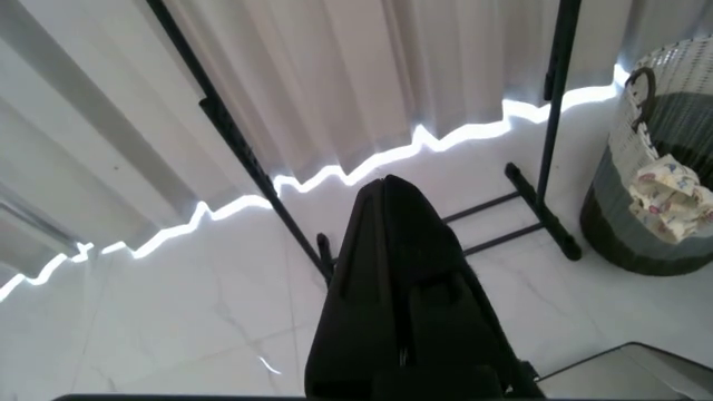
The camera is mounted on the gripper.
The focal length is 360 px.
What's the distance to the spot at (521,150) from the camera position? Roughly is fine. 133 centimetres from the camera.
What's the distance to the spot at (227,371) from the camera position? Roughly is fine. 110 centimetres from the camera.
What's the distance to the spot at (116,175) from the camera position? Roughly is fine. 118 centimetres from the camera.
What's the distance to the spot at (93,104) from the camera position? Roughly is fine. 102 centimetres from the camera.
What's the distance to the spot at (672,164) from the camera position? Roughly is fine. 61 centimetres from the camera.
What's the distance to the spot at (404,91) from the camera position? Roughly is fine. 123 centimetres from the camera.
